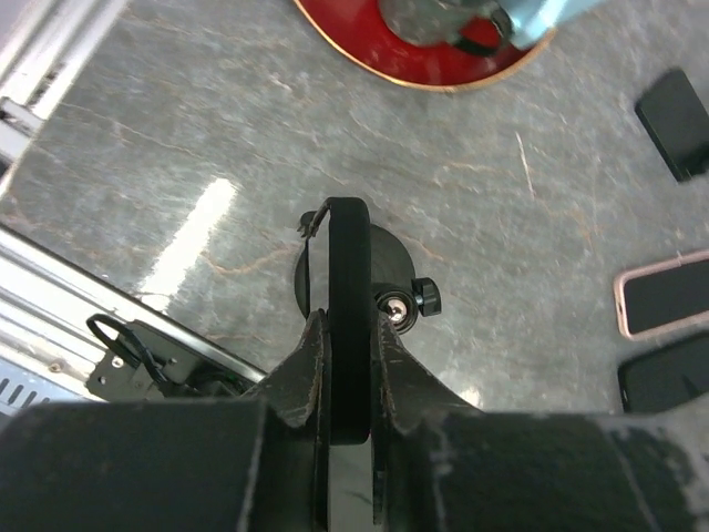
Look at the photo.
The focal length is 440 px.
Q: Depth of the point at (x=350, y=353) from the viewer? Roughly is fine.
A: About 11 centimeters.
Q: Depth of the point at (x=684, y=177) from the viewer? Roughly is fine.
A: About 49 centimeters.
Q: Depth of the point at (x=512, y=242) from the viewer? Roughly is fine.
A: About 45 centimeters.
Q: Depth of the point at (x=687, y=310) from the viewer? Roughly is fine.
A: About 50 centimeters.
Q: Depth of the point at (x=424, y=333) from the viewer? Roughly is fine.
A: About 44 centimeters.
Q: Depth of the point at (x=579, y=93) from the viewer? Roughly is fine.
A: About 45 centimeters.
